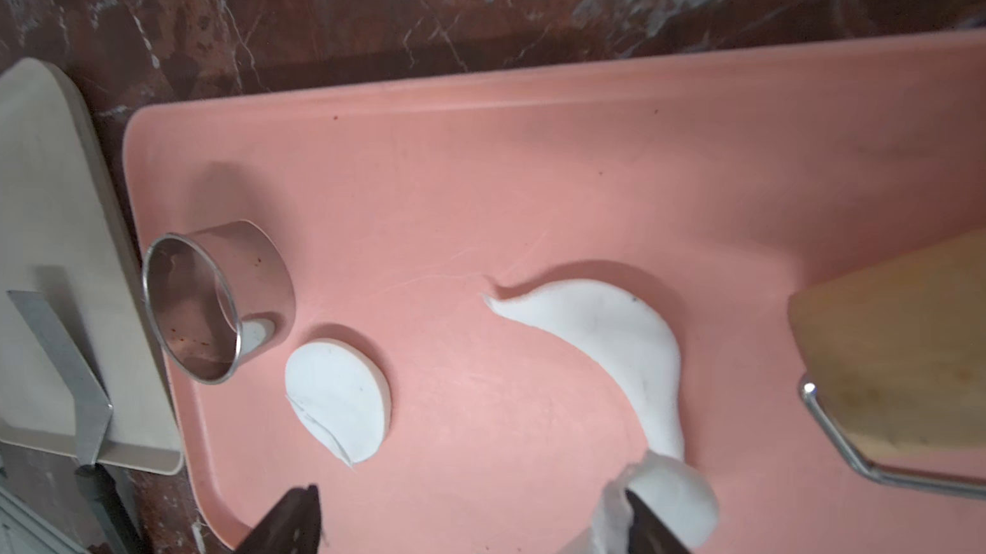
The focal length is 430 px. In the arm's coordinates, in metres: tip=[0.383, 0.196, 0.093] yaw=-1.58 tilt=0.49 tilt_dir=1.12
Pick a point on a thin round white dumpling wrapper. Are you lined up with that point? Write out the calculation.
Thin round white dumpling wrapper: pixel (337, 389)
Where the gripper would land: (551, 348)
Gap right in the picture ≈ -0.105 m
Gap up in the picture ≈ -0.041 m
Picture right, in the arm's axes = (cos(yaw), sin(yaw)) = (cos(-1.58), sin(-1.58)) = (-0.009, -1.000)
Picture up, in the arm's axes = (-sin(yaw), cos(yaw)) = (1.000, -0.009)
Move = gap right * picture right + gap up * picture up = -0.105 * (-0.009, -1.000) + (-0.041) * (1.000, -0.009) = (-0.040, 0.105) m
New position = tip + move = (0.383, 0.196) + (-0.040, 0.105) = (0.343, 0.301) m
Length of the move = sqrt((-0.040)^2 + 0.105^2) = 0.112 m
Lined up (within 0.02 m)? 0.112 >= 0.02, so no
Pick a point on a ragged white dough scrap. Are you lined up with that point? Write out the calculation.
Ragged white dough scrap: pixel (587, 312)
Where the gripper would land: (551, 348)
Gap right in the picture ≈ 0.013 m
Gap up in the picture ≈ 0.017 m
Picture right, in the arm's axes = (cos(yaw), sin(yaw)) = (cos(-1.58), sin(-1.58)) = (-0.009, -1.000)
Picture up, in the arm's axes = (-sin(yaw), cos(yaw)) = (1.000, -0.009)
Move = gap right * picture right + gap up * picture up = 0.013 * (-0.009, -1.000) + 0.017 * (1.000, -0.009) = (0.017, -0.013) m
New position = tip + move = (0.383, 0.196) + (0.017, -0.013) = (0.400, 0.183) m
Length of the move = sqrt(0.017^2 + (-0.013)^2) = 0.021 m
Lined up (within 0.02 m)? 0.021 >= 0.02, so no
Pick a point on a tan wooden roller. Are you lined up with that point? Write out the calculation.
Tan wooden roller: pixel (939, 341)
Where the gripper would land: (551, 348)
Gap right in the picture ≈ 0.086 m
Gap up in the picture ≈ 0.037 m
Picture right, in the arm's axes = (cos(yaw), sin(yaw)) = (cos(-1.58), sin(-1.58)) = (-0.009, -1.000)
Picture up, in the arm's axes = (-sin(yaw), cos(yaw)) = (1.000, -0.009)
Move = gap right * picture right + gap up * picture up = 0.086 * (-0.009, -1.000) + 0.037 * (1.000, -0.009) = (0.036, -0.086) m
New position = tip + move = (0.383, 0.196) + (0.036, -0.086) = (0.419, 0.110) m
Length of the move = sqrt(0.036^2 + (-0.086)^2) = 0.093 m
Lined up (within 0.02 m)? 0.093 >= 0.02, so no
